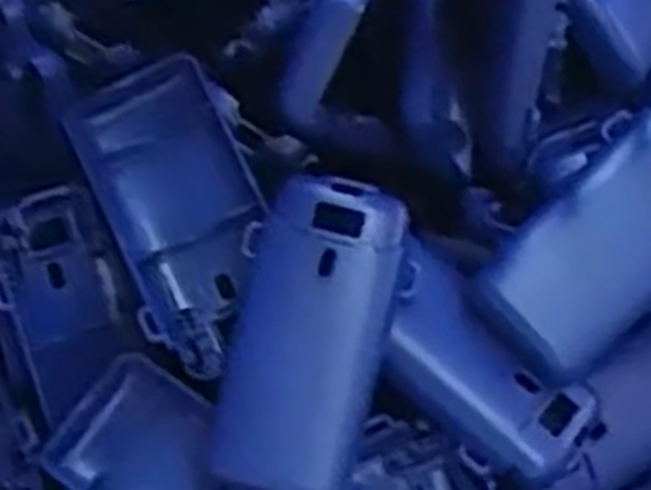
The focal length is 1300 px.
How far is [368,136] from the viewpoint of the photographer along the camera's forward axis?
1.386ft

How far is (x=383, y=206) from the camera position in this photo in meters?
0.385

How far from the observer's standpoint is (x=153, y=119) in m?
0.409

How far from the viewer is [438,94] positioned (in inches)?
16.70

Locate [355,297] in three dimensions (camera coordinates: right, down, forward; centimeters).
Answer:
(0.9, 1.5, 37.9)

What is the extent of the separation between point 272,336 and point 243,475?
42mm

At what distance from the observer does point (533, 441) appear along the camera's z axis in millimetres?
385

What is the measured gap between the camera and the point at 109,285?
1.376 feet

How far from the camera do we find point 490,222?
0.412 meters

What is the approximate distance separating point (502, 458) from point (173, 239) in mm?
121

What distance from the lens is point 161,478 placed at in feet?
1.304

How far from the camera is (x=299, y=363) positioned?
1.238 feet

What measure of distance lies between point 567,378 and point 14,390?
17.0 centimetres

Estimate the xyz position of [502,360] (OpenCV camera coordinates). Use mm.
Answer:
(54, 35, 391)

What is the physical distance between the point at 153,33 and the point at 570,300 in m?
0.156

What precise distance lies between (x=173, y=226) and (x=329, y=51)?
2.86 inches

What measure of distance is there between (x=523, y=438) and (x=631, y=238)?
69 mm

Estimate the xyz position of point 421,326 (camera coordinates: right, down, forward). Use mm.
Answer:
(29, 25, 390)
